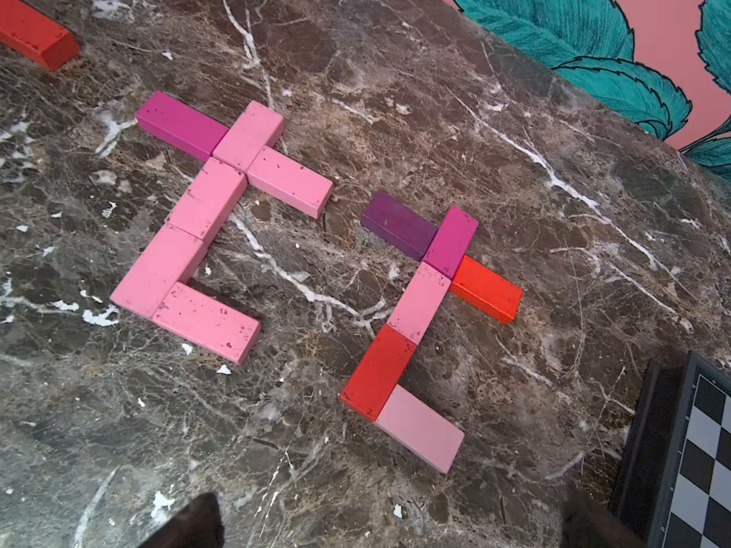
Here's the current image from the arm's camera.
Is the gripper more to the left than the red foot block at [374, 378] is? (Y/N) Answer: N
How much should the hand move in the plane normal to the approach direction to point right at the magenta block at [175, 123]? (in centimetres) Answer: left 16.7 cm, up 8.9 cm
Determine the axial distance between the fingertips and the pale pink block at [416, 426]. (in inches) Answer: 4.9 in
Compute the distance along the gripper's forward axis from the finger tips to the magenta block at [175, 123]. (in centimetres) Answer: 23.5 cm
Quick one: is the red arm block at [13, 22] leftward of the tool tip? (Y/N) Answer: Y
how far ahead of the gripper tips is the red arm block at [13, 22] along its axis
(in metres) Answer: 0.255 m
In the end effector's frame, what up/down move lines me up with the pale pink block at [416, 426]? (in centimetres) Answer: down 9.0 cm
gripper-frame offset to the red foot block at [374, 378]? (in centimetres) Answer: left 1.2 cm, down 6.4 cm, forward 14.0 cm
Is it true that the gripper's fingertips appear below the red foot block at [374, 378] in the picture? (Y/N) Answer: Y
